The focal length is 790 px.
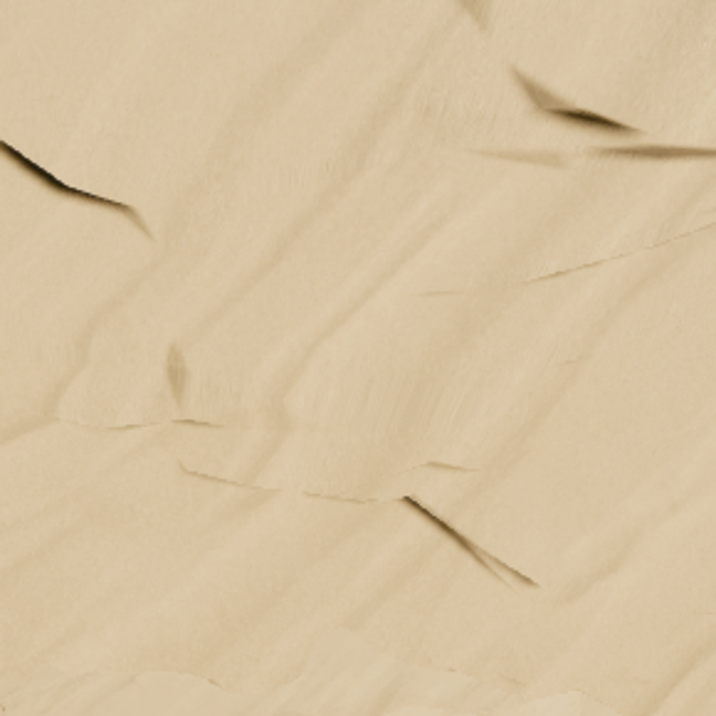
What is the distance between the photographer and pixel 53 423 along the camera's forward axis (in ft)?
26.0

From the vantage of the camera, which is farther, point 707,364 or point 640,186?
point 707,364

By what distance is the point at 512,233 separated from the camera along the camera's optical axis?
6.31 m

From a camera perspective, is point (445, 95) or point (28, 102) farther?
point (28, 102)

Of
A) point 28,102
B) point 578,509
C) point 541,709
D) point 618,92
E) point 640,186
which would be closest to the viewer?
point 618,92

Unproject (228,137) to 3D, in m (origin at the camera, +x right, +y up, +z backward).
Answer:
(-1.03, 1.83, -6.57)

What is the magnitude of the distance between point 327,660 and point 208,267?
666 inches

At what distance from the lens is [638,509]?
311 inches

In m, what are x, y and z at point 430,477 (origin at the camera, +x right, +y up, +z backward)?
(0.75, -1.15, -7.78)

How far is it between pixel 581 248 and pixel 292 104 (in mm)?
2615

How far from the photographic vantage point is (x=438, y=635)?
8.10 metres

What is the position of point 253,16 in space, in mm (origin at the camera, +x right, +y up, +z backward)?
(-819, 2786, -6406)

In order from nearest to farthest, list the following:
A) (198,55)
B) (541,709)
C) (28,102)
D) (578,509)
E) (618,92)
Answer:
(618,92), (198,55), (28,102), (578,509), (541,709)

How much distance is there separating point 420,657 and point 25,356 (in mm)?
4871

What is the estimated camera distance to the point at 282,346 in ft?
22.2

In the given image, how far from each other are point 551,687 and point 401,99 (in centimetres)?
603

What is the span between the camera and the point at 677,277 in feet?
21.6

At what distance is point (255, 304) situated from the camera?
690cm

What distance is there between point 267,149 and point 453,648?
5.18m

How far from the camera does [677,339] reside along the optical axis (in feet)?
22.6

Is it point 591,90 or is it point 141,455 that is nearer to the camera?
point 591,90

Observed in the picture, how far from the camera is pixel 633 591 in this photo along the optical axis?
7896 mm

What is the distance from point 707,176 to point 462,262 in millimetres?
2024
